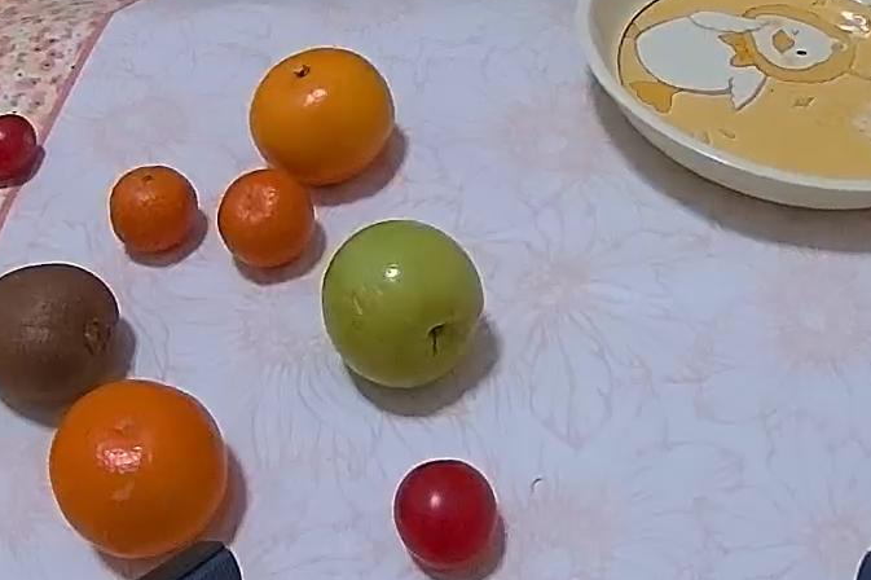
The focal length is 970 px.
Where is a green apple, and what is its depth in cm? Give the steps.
Position in the image: (401, 294)
Endpoints: (402, 220), (402, 387)
Size in the image = 387 − 220 = 167 px
True size ≈ 5.4 cm
Distance = focal length × true size ÷ size in the image = 970 × 5.4 ÷ 167 = 31.4 cm
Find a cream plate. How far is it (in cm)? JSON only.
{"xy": [790, 61], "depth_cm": 43.7}
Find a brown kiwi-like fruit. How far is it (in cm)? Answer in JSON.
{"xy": [43, 329], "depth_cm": 30.6}
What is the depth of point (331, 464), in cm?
31.6
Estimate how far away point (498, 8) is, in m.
0.468
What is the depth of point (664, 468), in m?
0.316
